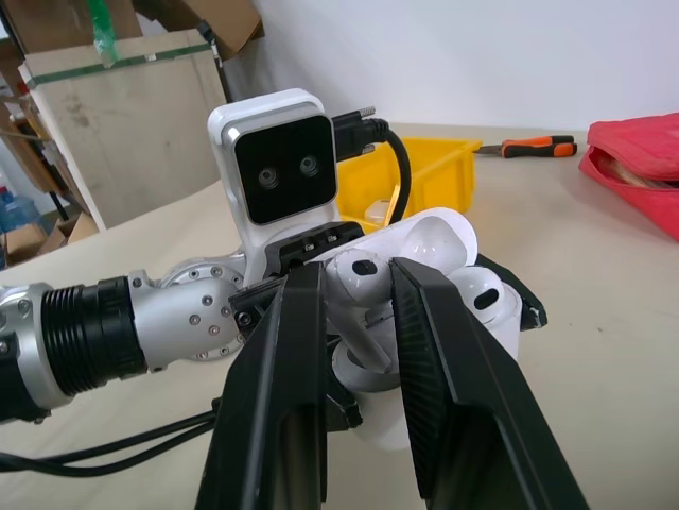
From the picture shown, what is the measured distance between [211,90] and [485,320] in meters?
1.096

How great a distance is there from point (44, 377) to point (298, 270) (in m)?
0.168

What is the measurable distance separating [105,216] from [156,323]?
34.49 inches

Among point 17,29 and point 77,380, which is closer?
point 77,380

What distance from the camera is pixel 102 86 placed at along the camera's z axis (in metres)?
0.896

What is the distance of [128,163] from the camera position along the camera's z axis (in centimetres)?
96.6

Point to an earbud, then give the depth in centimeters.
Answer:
[359, 278], 9.8 centimeters

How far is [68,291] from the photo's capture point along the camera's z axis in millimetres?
214

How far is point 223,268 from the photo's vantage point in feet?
0.763

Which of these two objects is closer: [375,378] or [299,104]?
[375,378]

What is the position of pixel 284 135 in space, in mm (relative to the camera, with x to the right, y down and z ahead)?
(-19, -47, 164)

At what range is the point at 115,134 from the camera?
933 mm

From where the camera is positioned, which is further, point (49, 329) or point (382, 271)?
point (49, 329)

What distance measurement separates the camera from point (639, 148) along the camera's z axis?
44.2 centimetres

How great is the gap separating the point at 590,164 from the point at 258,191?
51.3 cm

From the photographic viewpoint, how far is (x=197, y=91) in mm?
1030

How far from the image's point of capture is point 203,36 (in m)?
1.018

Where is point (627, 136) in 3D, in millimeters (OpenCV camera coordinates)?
(340, -136, 474)
